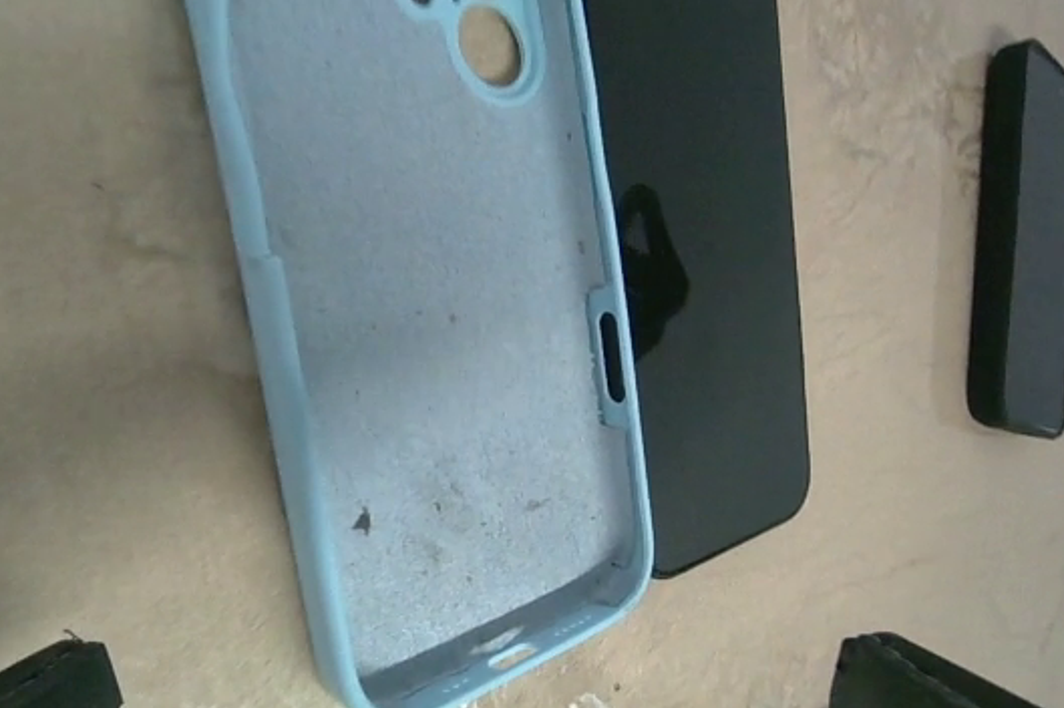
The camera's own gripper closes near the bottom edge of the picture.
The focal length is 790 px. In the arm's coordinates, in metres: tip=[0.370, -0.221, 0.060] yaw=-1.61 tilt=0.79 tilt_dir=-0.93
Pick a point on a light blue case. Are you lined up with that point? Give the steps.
Light blue case: at (425, 226)
Going straight down, the gripper lands at: (316, 617)
Error right in the image: about 0.023 m
Error up in the image: about 0.068 m
Image right, in the arm's axes = (cos(yaw), sin(yaw)) = (cos(-1.61), sin(-1.61)) = (-0.039, -0.999)
Image up, in the arm's axes = (-sin(yaw), cos(yaw)) = (0.999, -0.039)
Move = error right * image right + error up * image up = 0.023 * (-0.039, -0.999) + 0.068 * (0.999, -0.039) = (0.067, -0.026) m
New position = tip + move = (0.370, -0.221) + (0.067, -0.026) = (0.437, -0.247) m
Distance to move = sqrt(0.067^2 + (-0.026)^2) = 0.072 m
Lined up (within 0.02 m)? 0.072 >= 0.02, so no
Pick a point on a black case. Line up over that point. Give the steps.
Black case: at (1032, 125)
Going straight down, the gripper lands at: (316, 617)
Error right in the image: about 0.299 m
Error up in the image: about 0.144 m
Image right, in the arm's axes = (cos(yaw), sin(yaw)) = (cos(-1.61), sin(-1.61)) = (-0.039, -0.999)
Image up, in the arm's axes = (-sin(yaw), cos(yaw)) = (0.999, -0.039)
Move = error right * image right + error up * image up = 0.299 * (-0.039, -0.999) + 0.144 * (0.999, -0.039) = (0.132, -0.304) m
New position = tip + move = (0.370, -0.221) + (0.132, -0.304) = (0.502, -0.525) m
Distance to move = sqrt(0.132^2 + (-0.304)^2) = 0.331 m
Lined up before the move (within 0.02 m)? 0.331 >= 0.02, so no
